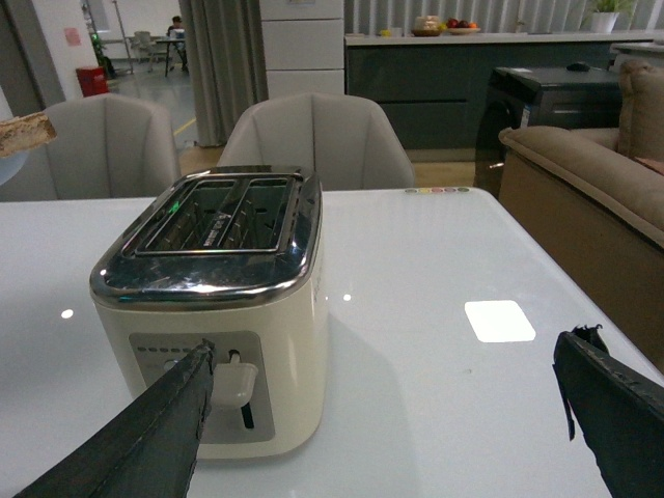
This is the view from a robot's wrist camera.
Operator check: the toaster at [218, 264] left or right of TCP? Left.
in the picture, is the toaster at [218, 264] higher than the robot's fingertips Yes.
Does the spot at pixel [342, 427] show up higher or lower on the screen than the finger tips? Lower.
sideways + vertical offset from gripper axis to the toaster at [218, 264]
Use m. Left 0.084 meters; down 0.071 meters.
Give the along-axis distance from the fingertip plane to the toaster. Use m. 0.154 meters.
